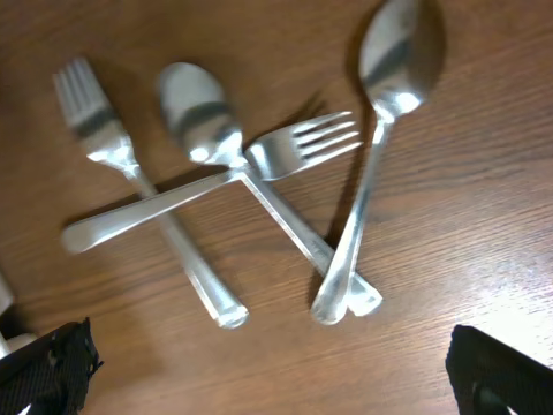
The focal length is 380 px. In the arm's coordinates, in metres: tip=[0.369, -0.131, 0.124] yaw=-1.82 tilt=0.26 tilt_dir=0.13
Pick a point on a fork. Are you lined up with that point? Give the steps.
Fork: at (292, 149)
Where the gripper would land: (290, 223)
Gap right in the picture ≈ 0.000 m
Gap up in the picture ≈ 0.044 m
Picture right, in the arm's axes = (cos(yaw), sin(yaw)) = (cos(-1.82), sin(-1.82)) = (-0.247, -0.969)
Picture up, in the arm's axes = (-sin(yaw), cos(yaw)) = (0.969, -0.247)
Move = gap right × picture right + gap up × picture up = 0.000 × (-0.247, -0.969) + 0.044 × (0.969, -0.247) = (0.043, -0.011) m
Target = tip + move = (0.369, -0.131) + (0.043, -0.011) = (0.412, -0.142) m
Length of the move = √(0.043² + (-0.011)²) = 0.044 m
Lined up (within 0.02 m)? 0.044 ≥ 0.02, so no
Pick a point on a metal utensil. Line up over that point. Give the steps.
Metal utensil: at (402, 55)
Where the gripper would land: (290, 223)
Gap right in the picture ≈ 0.057 m
Gap up in the picture ≈ 0.094 m
Picture right, in the arm's axes = (cos(yaw), sin(yaw)) = (cos(-1.82), sin(-1.82)) = (-0.247, -0.969)
Picture up, in the arm's axes = (-sin(yaw), cos(yaw)) = (0.969, -0.247)
Move = gap right × picture right + gap up × picture up = 0.057 × (-0.247, -0.969) + 0.094 × (0.969, -0.247) = (0.077, -0.078) m
Target = tip + move = (0.369, -0.131) + (0.077, -0.078) = (0.446, -0.209) m
Length of the move = √(0.077² + (-0.078)²) = 0.110 m
Lined up before moving (within 0.02 m)? 0.110 ≥ 0.02, so no
